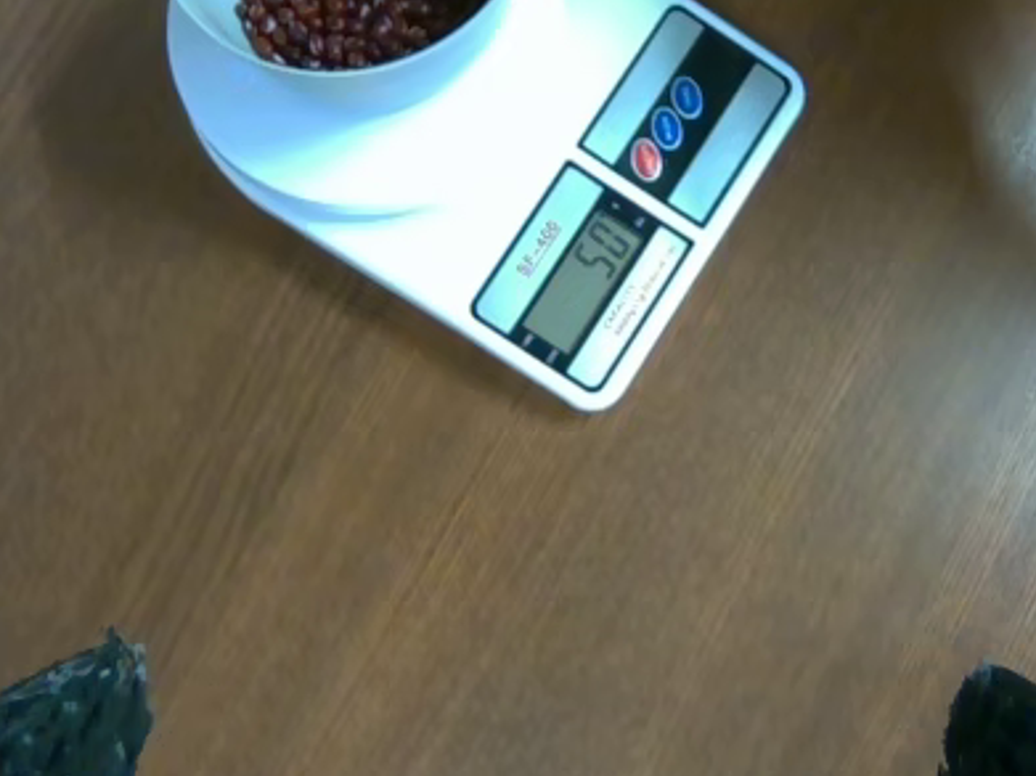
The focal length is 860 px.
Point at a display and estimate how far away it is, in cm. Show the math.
Pixel: (586, 279)
Edges: (546, 339), (621, 224)
Size in pixels = √((621 − 546)² + (339 − 224)²) = 137 px
Actual size ≈ 5.1 cm
Depth = focal length × actual size / size in pixels = 860 × 5.1 / 137 = 32.0 cm
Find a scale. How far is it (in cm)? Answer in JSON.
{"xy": [525, 199], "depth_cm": 31.2}
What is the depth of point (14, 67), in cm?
35.0
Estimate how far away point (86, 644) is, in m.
0.316
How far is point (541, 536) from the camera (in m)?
0.318
